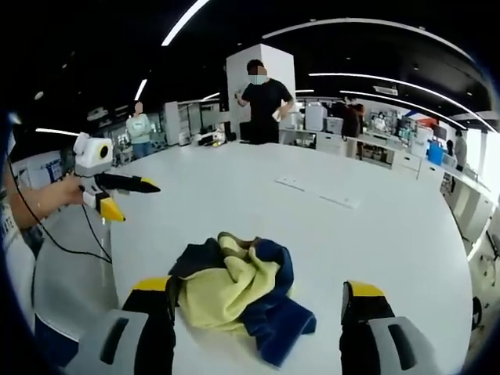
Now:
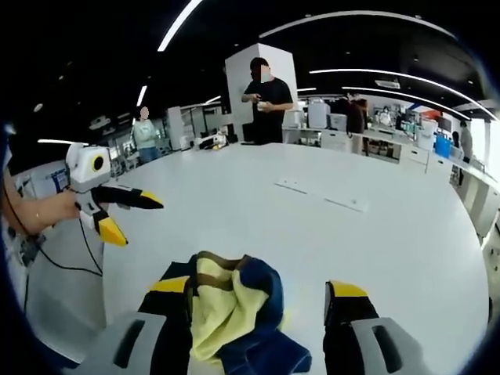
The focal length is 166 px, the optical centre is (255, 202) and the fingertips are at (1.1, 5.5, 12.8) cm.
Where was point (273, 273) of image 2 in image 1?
[283, 248]
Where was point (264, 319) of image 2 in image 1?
[279, 282]
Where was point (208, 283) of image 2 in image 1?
[233, 254]
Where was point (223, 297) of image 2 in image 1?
[246, 265]
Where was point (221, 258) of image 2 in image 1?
[237, 239]
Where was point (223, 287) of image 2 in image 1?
[244, 259]
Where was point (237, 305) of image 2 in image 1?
[257, 271]
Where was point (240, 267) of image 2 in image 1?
[255, 245]
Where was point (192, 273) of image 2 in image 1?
[210, 252]
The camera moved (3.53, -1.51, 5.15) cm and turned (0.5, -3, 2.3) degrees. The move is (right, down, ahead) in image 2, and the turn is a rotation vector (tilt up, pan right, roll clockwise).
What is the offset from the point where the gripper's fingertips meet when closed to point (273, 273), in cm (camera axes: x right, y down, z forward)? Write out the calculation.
Match in image 1: (283, 248)
Lens distortion: too large to triangulate
Estimated depth ≈ 18.3 cm
Right of the camera ≈ 2.1 cm
Down from the camera ≈ 8.3 cm
From the fingertips = (right, down, depth) − fingertips = (2.1, 8.3, 18.3) − (1.1, 5.5, 12.8) = (1.0, 2.8, 5.5) cm
Would the fingertips close on that exact spot? no
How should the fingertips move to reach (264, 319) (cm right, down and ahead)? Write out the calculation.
Match in image 1: (279, 282)
Lens distortion: too large to triangulate
Estimated depth ≈ 13.5 cm
Right of the camera ≈ 0.9 cm
Down from the camera ≈ 11.5 cm
From the fingertips = (right, down, depth) − fingertips = (0.9, 11.5, 13.5) − (1.1, 5.5, 12.8) = (-0.2, 6.0, 0.7) cm
Would the fingertips close on that exact spot? no
